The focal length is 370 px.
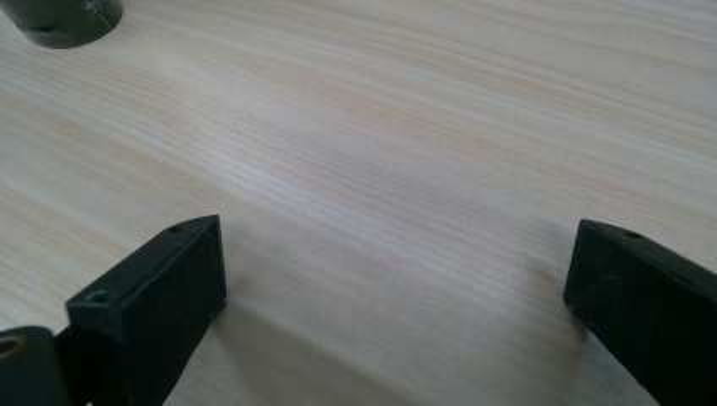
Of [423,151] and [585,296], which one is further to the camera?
[423,151]

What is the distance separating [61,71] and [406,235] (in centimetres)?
17.5

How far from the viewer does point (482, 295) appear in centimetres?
11.7

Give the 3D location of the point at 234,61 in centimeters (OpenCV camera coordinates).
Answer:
(-5.7, -6.5, 16.8)

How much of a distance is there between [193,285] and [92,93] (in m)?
0.136

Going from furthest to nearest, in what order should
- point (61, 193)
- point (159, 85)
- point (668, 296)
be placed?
point (159, 85) > point (61, 193) > point (668, 296)

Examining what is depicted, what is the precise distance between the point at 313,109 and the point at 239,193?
0.047 m

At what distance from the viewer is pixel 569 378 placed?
10.5 cm

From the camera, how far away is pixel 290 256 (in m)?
0.124

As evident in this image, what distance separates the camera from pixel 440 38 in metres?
0.172

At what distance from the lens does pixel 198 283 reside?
7.8cm

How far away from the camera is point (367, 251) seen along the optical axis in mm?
125

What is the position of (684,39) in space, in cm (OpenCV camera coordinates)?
(15.0, -7.5, 16.9)

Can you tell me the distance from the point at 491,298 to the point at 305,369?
61mm

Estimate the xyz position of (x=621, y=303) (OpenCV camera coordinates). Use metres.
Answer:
(0.054, 0.021, 0.075)

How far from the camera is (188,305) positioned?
75mm

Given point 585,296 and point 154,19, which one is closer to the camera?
point 585,296

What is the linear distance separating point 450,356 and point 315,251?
0.176ft

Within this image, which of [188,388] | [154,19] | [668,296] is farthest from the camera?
[154,19]

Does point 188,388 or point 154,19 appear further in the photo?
point 154,19

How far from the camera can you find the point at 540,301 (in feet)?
0.378

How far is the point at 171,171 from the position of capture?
14.2 centimetres

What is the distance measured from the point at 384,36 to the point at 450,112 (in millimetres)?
53
